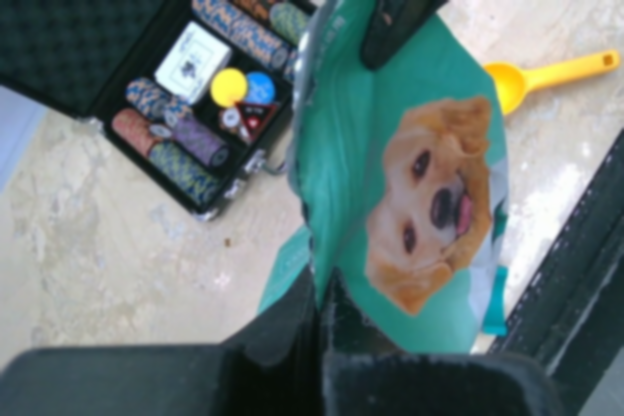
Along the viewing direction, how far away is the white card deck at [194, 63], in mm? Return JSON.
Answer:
{"value_mm": 485}
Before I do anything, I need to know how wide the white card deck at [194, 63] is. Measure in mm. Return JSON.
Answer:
{"value_mm": 92}
